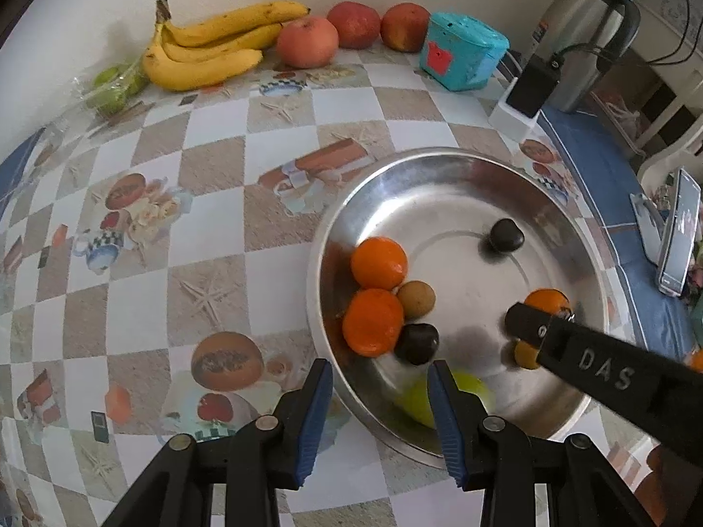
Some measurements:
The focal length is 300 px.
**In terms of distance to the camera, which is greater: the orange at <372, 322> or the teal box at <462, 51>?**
The teal box

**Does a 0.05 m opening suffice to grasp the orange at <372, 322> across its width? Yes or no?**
Yes

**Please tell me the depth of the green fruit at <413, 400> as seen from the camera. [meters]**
Roughly 0.175 m

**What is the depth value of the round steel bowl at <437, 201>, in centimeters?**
Roughly 23.5 cm

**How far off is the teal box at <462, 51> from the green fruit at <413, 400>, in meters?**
Roughly 0.345 m

